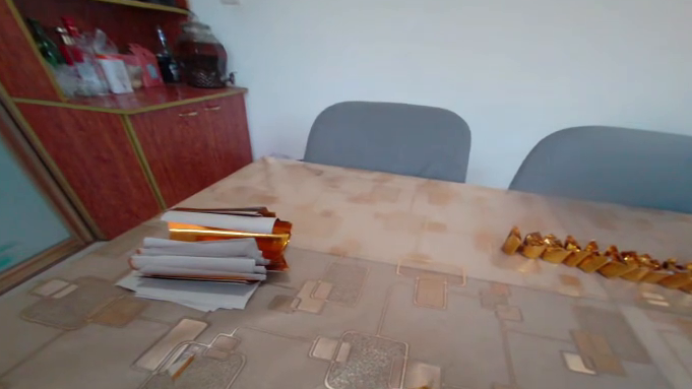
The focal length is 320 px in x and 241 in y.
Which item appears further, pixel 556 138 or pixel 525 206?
pixel 556 138

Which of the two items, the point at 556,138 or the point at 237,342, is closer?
the point at 237,342

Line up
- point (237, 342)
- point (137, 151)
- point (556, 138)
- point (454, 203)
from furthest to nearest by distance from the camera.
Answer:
point (137, 151) → point (556, 138) → point (454, 203) → point (237, 342)

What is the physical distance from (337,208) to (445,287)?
0.880ft

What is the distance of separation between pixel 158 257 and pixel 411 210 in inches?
16.23

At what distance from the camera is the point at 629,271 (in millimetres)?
410

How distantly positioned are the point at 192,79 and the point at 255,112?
419mm

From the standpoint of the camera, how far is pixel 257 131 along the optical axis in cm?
205.7

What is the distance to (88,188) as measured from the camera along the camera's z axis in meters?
1.330

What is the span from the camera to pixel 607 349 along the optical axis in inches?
11.22

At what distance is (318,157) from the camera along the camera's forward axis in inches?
33.63

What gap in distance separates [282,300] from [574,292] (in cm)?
36.8

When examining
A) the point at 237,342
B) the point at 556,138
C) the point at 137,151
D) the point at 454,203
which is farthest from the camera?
the point at 137,151

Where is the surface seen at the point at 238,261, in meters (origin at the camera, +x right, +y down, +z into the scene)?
(-0.111, 0.092, 0.322)

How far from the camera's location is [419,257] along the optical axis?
1.404 feet

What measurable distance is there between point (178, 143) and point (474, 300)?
1.356 meters

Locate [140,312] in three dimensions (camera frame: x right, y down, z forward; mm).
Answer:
(-209, 157, 301)

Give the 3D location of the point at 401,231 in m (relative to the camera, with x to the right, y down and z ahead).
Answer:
(0.089, 0.078, 0.504)

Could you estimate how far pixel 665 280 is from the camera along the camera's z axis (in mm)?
407

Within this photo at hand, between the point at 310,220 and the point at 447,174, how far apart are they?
0.461 metres

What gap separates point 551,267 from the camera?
1.415 feet

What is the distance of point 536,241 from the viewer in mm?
457
